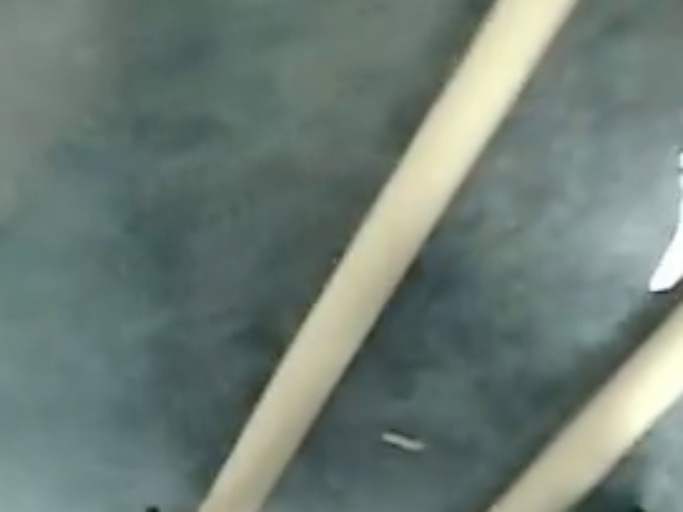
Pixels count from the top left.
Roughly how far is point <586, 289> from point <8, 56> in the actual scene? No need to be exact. 6 cm
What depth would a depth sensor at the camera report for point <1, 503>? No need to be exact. 13 cm
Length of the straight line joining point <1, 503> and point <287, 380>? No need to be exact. 4 cm
